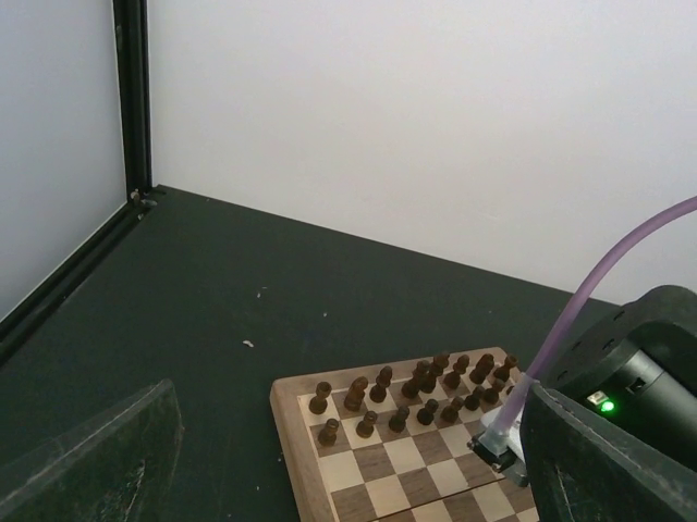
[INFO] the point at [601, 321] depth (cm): 21
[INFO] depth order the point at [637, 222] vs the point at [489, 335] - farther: point at [637, 222]
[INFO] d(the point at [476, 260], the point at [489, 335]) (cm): 19
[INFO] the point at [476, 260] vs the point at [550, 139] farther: point at [476, 260]
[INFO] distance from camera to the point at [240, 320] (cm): 49
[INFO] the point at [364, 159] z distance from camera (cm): 64
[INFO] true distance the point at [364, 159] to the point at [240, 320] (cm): 31
